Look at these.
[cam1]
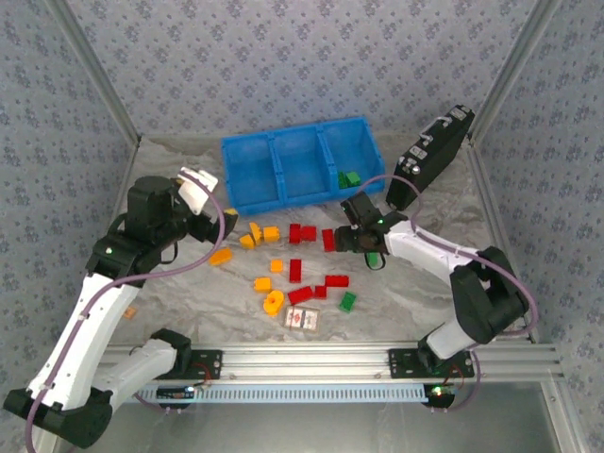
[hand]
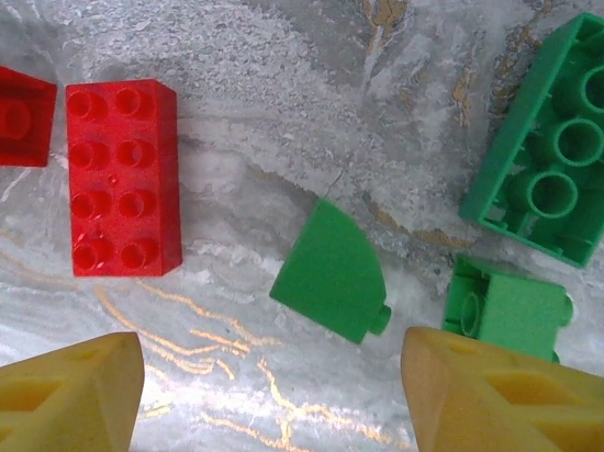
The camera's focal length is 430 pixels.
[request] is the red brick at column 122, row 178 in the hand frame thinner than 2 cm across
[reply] no
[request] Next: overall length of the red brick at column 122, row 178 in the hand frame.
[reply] 6.2 cm
